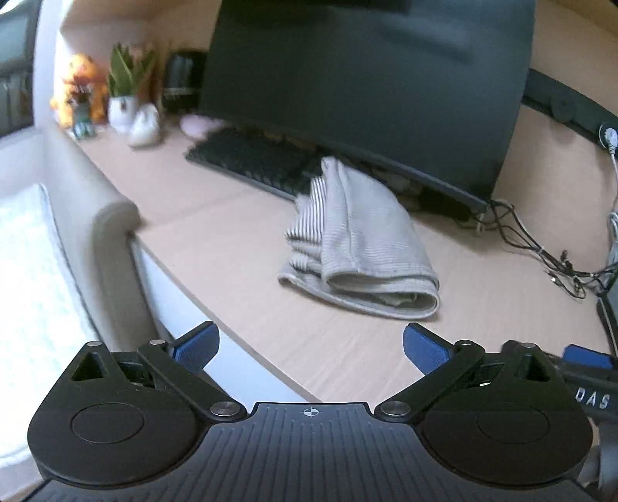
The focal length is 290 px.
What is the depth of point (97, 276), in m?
0.344
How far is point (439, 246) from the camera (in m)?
0.436
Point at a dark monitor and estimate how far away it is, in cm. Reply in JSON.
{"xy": [415, 87], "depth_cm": 36.1}
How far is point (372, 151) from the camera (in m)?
0.440
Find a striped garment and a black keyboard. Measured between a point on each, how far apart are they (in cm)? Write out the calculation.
Striped garment: pixel (359, 255), depth ~ 28.5 cm
Black keyboard: pixel (280, 168), depth ~ 50.3 cm
Gap across the image ~ 18.5 cm
Depth gap = 50.3 - 28.5 = 21.8 cm
Distance = sqrt(gap across the image**2 + depth gap**2) = sqrt(18.5**2 + 21.8**2) = 28.6 cm
